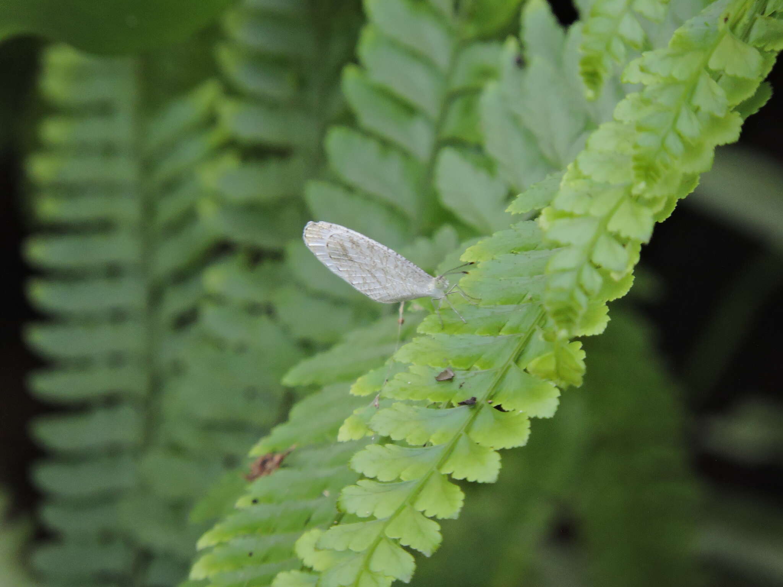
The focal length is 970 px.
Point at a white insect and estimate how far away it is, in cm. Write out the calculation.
Location: (374, 266)
Edge pixels: (304, 233), (463, 319)
Apparent span = √((463 − 304)² + (319 − 233)²) = 181 px
Actual span ≈ 2.9 cm
Distance = focal length × actual span / apparent span = 970 × 2.9 / 181 = 15.5 cm
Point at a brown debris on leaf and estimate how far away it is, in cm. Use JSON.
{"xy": [267, 464], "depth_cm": 16.4}
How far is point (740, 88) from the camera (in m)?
0.124
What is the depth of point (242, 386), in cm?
22.3
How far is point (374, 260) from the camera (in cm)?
15.5
